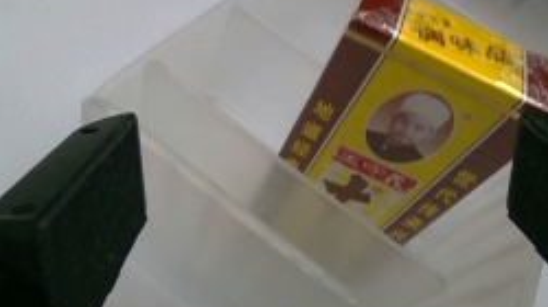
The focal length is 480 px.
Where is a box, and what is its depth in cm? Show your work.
Position in the image: (402, 137)
Edge pixels: (323, 72), (502, 166)
Span in pixels = sqrt((502 - 323)^2 + (166 - 72)^2) = 202 px
Real span ≈ 5.8 cm
Depth = focal length * real span / span in pixels = 480 * 5.8 / 202 = 13.8 cm
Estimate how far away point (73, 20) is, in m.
0.255
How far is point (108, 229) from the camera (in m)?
0.080
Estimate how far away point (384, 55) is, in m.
0.123
